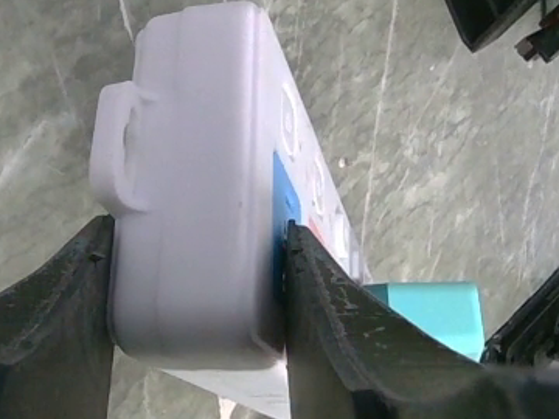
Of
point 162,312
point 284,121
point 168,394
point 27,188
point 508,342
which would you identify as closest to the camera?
point 162,312

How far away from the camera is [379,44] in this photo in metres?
0.389

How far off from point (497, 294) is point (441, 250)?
10.7 centimetres

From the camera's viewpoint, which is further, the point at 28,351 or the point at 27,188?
the point at 27,188

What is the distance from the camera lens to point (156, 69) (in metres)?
0.130

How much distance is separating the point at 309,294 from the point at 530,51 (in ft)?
0.865

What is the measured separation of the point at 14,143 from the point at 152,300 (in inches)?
6.03

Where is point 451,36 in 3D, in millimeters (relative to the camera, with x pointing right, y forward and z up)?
(112, 440, 114)

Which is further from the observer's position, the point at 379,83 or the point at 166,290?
the point at 379,83

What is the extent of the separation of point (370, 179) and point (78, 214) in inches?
7.71

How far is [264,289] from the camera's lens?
12.7 cm

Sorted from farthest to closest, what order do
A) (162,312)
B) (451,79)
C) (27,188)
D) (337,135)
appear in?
(451,79) > (337,135) > (27,188) > (162,312)

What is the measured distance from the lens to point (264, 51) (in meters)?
0.132

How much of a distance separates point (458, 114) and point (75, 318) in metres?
0.409

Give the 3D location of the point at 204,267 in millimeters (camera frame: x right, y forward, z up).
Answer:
(-14, 123, -10)

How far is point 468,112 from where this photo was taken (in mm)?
475

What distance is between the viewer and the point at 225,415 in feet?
1.210

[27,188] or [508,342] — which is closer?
[27,188]

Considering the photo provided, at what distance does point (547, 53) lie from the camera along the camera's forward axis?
0.315 m

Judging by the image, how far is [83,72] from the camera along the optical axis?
26.1cm

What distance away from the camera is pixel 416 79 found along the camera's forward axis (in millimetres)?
422

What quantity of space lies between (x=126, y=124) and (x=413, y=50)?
0.318 m

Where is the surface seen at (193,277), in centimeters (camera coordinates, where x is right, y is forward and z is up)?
(-1.6, 12.3, -1.2)
